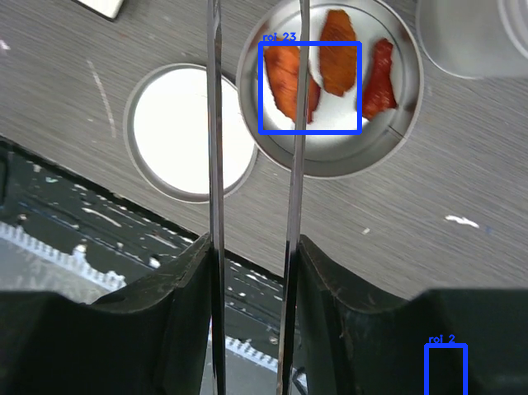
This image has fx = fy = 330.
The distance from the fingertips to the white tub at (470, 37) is 17.1 centimetres.
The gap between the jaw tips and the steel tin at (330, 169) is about 17.3 centimetres.
